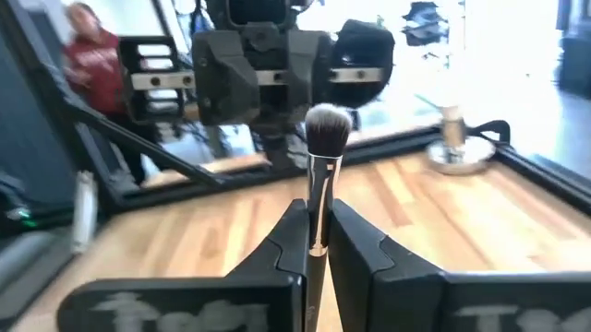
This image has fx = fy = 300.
Please report the distance between the lens and the point at (142,189). In millimeters, please.

662

What distance separates the point at (447,245) from the camera (millimeters)?

351

How far is it from the point at (195,107) over to the point at (69,151) (millimeters)?

473

